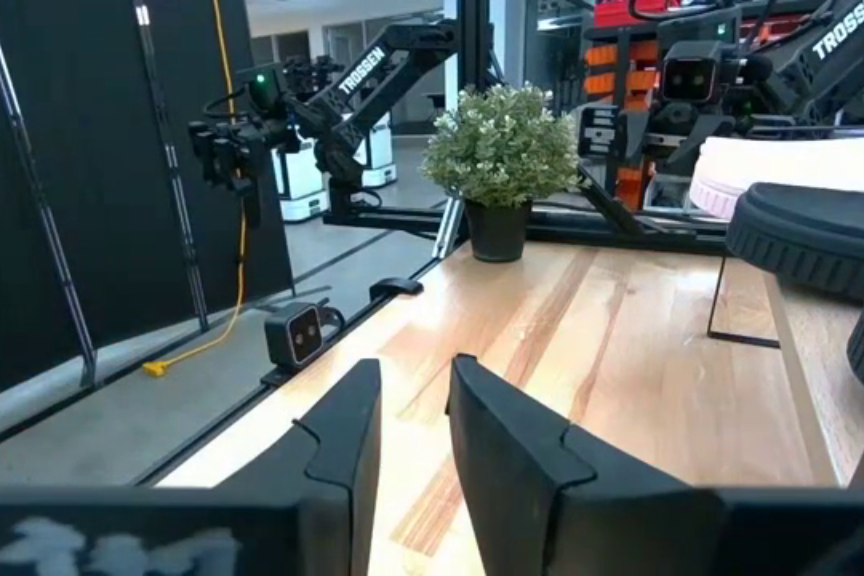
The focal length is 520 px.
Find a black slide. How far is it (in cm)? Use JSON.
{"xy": [810, 232], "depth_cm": 19.1}
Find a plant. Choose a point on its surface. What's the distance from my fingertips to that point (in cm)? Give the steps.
Where the fingertips would meet: at (411, 376), depth ~ 10.9 cm
Plant: at (500, 152), depth ~ 58.1 cm
Ahead = object depth - fingertip depth = 58.1 - 10.9 = 47.2 cm
Right of the fingertips ~ 14.7 cm
Down from the fingertips ~ -17.3 cm
Straight-line distance = sqrt(ahead**2 + right**2 + down**2) = sqrt(47.2**2 + 14.7**2 + (-17.3)**2) = 52.4 cm
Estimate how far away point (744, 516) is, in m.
0.034
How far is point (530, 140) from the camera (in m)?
0.579
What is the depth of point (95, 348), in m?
1.991
